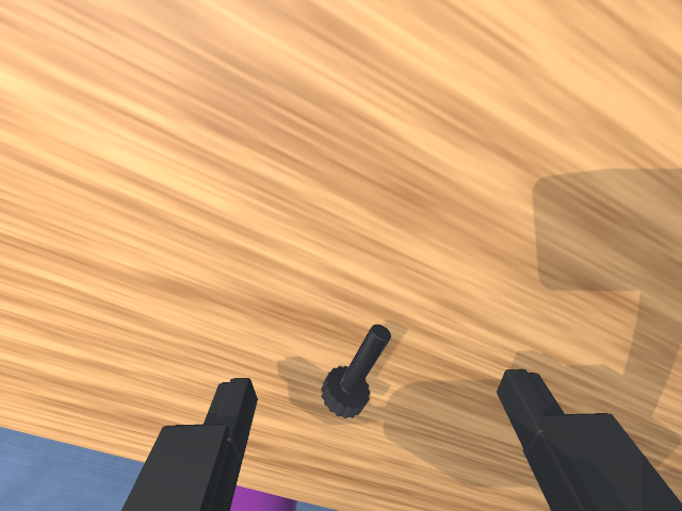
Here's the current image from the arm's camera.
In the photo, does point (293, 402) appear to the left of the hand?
yes
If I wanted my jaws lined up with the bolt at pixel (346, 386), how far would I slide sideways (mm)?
left 13
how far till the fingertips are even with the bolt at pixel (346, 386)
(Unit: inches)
0.3
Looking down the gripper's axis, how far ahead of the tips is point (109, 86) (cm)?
3.3
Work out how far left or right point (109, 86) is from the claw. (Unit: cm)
left 9.2
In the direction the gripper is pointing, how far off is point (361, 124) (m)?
0.031
